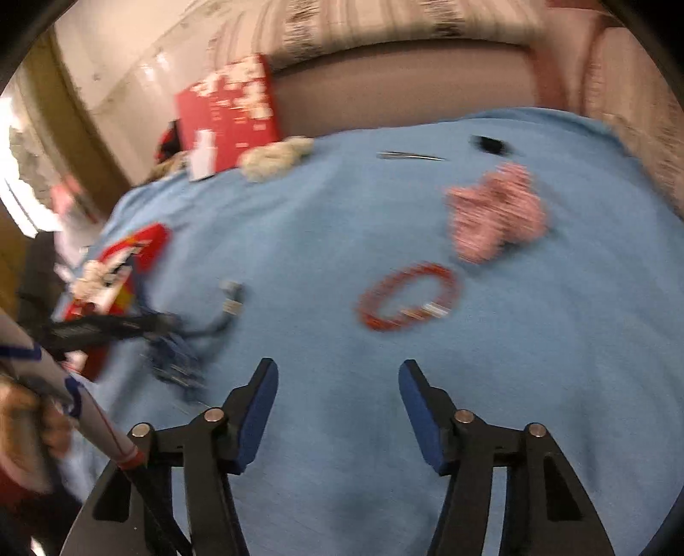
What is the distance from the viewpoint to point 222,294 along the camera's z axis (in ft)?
0.74

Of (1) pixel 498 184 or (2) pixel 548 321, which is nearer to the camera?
(2) pixel 548 321

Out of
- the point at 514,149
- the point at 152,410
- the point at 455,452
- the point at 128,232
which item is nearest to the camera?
the point at 455,452

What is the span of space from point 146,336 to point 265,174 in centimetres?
28.0

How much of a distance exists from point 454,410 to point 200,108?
619 mm

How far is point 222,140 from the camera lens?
1.396 feet

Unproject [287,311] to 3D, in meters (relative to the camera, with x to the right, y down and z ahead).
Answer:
(-0.037, 0.012, 0.193)

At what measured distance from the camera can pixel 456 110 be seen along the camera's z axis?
1.205 feet

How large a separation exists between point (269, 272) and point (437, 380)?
162mm

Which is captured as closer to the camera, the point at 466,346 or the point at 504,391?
the point at 504,391

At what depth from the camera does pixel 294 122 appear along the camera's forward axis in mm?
461

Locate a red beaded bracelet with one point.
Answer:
(408, 297)

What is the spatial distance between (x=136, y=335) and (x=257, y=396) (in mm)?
170

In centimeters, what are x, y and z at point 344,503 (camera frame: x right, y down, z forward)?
(0.3, 10.4, 10.2)

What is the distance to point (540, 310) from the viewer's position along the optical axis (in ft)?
0.43

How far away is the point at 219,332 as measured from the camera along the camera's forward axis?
0.653ft

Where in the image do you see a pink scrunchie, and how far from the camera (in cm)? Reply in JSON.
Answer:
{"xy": [496, 213], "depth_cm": 15.2}

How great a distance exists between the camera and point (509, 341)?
0.13 meters

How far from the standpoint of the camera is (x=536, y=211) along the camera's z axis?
5.70 inches
